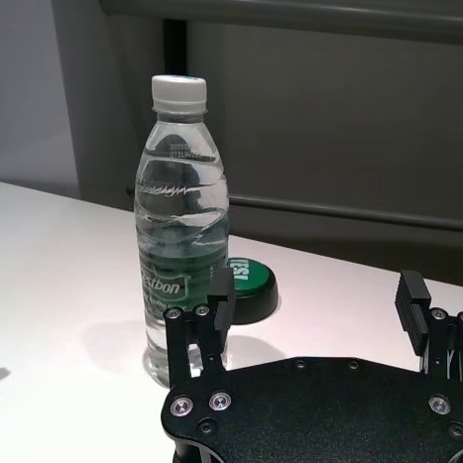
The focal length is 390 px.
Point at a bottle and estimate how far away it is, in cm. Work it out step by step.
Pixel: (181, 198)
Opposite edges: (137, 230), (227, 230)
Apparent size = 227 − 137 = 90 px
True size ≈ 5.4 cm
Distance = focal length × true size / apparent size = 390 × 5.4 / 90 = 23.4 cm
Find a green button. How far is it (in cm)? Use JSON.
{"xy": [250, 273], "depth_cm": 39.1}
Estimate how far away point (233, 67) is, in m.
0.91
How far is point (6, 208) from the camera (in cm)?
58.8
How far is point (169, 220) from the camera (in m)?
0.23
